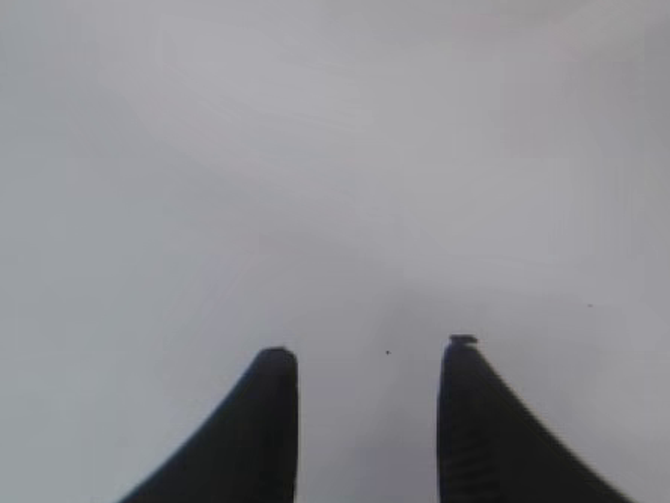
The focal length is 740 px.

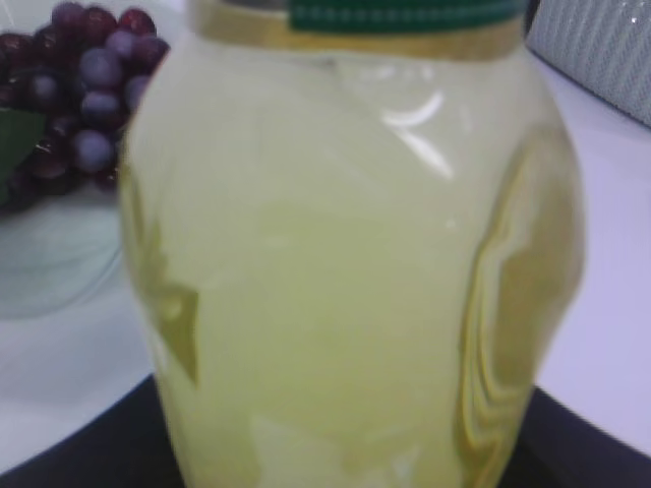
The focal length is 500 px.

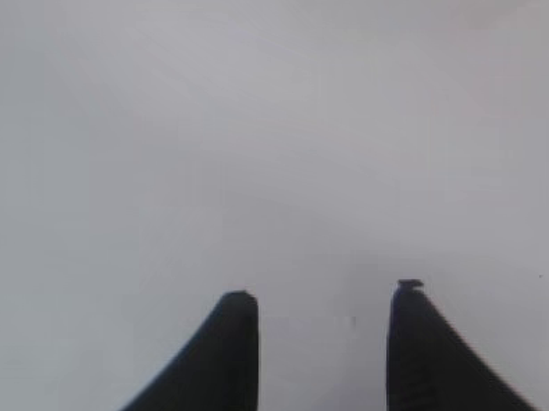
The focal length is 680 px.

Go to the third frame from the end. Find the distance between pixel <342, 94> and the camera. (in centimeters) Along the camera's viewing axis, pixel <342, 94> is 29.6cm out.
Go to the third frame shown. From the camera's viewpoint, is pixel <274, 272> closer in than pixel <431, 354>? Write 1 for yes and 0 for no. 0
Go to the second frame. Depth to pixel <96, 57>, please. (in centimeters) In camera coordinates, pixel <96, 57> has a depth of 22.2cm.
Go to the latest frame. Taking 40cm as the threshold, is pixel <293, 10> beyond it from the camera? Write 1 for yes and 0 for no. 0
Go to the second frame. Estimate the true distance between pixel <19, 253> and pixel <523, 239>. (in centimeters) As the crow flies, pixel <19, 253> to pixel <523, 239> is 23.3cm.
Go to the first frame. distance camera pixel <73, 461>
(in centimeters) Measured from the camera, pixel <73, 461> is 31.1cm away.
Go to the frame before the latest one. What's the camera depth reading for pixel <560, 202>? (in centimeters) The camera is separated from pixel <560, 202> by 27.3cm.
